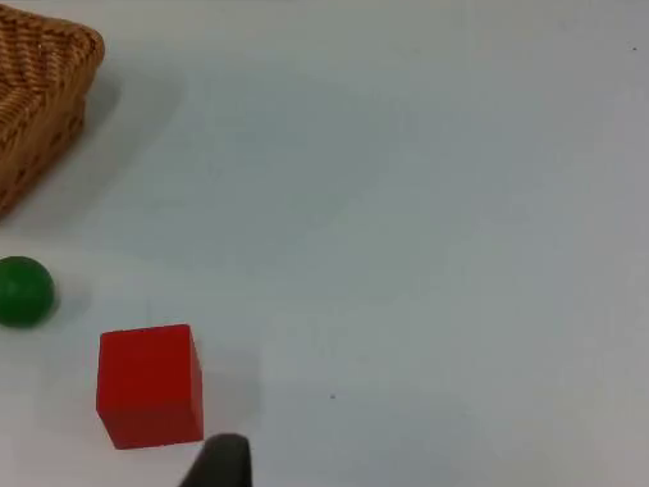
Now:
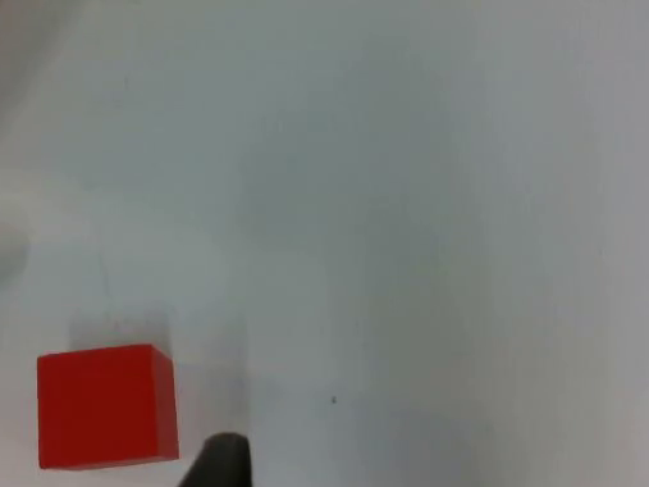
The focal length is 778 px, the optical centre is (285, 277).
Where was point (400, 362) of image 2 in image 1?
[386, 370]
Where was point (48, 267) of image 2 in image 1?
[106, 308]
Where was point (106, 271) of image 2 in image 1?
[152, 310]
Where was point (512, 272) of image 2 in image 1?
[474, 308]
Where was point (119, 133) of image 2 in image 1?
[168, 223]
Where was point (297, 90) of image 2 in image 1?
[304, 195]
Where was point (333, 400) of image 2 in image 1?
[332, 397]
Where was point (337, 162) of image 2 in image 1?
[334, 238]
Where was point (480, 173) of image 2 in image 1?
[444, 245]
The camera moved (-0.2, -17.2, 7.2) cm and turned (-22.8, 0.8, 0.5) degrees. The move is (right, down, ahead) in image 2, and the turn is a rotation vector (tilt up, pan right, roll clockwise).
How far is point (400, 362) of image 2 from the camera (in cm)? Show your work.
Same point in image 1: (386, 370)
Lens distortion: small
Corrected for the turn = (386, 370) rotated by (22.8, -0.8, -0.5) degrees = (377, 53)
Shift in y = 53 - 362 = -309 px
Pixels from centre = 53 - 277 = -224 px
Depth = (focal length · move down - pixels from centre · move ahead) / shift = (778 · (-17.2) - (-224) · 7.2) / (-309) = (-13381.6 - (-1612.8)) / (-309) = -11768.8 / (-309) = 38.1 cm
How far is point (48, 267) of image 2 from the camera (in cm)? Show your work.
Same point in image 1: (106, 308)
Lens distortion: small
Corrected for the turn = (106, 308) rotated by (22.8, -0.8, -0.5) degrees = (81, -13)
Shift in y = -13 - 267 = -280 px
Pixels from centre = -13 - 277 = -290 px
Depth = (focal length · move down - pixels from centre · move ahead) / shift = (778 · (-17.2) - (-290) · 7.2) / (-280) = (-13381.6 - (-2088)) / (-280) = -11293.6 / (-280) = 40.3 cm
